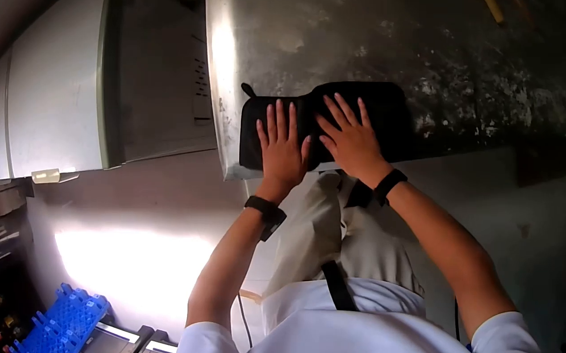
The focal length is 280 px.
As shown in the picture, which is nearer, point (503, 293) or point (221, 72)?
point (503, 293)

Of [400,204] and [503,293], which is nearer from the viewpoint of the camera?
[503,293]

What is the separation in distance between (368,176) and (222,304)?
31.7 centimetres

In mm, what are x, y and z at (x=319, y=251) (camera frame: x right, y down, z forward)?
(80, 170, 603)

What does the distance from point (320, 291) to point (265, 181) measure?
232 mm

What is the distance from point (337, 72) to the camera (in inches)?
19.78

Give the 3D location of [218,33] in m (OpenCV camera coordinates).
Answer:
(-0.151, -0.313, 0.537)

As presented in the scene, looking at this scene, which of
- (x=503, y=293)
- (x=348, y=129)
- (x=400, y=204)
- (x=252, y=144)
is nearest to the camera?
(x=503, y=293)

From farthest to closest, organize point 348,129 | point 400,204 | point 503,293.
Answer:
point 348,129, point 400,204, point 503,293

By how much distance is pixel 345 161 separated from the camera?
0.49 m

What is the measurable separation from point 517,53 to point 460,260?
521mm

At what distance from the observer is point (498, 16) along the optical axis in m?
0.40

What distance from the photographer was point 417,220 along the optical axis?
1.203ft

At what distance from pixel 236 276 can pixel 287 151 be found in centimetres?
24.8

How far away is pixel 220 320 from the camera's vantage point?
0.34 m

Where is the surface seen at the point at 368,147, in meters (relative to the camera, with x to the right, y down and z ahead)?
(0.152, -0.051, 0.473)

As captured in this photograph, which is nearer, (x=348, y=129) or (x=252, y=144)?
(x=348, y=129)

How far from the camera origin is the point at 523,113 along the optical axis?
1.439 feet

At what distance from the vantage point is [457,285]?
11.14 inches

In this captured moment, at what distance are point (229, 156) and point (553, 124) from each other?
0.81 meters

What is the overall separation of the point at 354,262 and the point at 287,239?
0.542 feet

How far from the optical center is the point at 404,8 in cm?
45.0

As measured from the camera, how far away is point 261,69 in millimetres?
530
